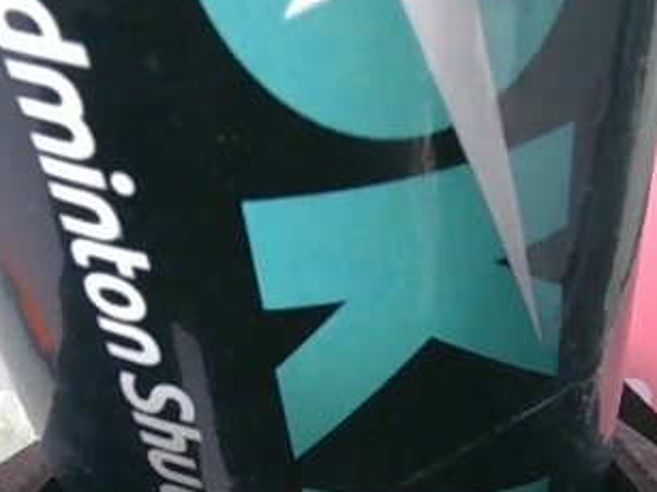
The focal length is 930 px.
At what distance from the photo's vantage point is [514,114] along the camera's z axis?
68mm

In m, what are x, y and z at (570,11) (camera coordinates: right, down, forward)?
(0.017, -0.017, 0.065)

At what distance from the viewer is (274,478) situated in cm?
8.3

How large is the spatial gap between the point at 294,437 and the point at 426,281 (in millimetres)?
19

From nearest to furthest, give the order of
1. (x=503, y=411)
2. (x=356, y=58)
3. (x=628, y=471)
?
(x=356, y=58), (x=503, y=411), (x=628, y=471)

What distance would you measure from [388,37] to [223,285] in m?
0.023

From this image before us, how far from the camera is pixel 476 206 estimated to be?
0.231 feet

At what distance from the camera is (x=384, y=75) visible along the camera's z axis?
63 mm

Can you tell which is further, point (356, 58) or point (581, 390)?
point (581, 390)

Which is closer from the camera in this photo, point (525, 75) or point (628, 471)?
point (525, 75)

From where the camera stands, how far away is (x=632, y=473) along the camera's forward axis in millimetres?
110

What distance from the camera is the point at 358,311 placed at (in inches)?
2.88

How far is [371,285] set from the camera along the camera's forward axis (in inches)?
2.83

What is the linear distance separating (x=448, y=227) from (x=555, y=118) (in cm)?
1.1

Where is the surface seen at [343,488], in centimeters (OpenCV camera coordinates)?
(0.1, 2.2, 8.3)

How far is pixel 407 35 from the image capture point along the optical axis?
0.062m

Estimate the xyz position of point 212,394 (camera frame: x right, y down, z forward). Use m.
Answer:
(-0.009, 0.012, 0.078)

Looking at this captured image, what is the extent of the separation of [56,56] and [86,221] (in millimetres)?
13

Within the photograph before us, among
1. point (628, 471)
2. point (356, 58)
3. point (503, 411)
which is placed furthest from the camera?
point (628, 471)

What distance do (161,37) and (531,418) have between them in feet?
0.160

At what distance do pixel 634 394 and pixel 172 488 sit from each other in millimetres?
196

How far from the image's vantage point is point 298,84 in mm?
63

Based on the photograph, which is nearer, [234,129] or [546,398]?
[234,129]
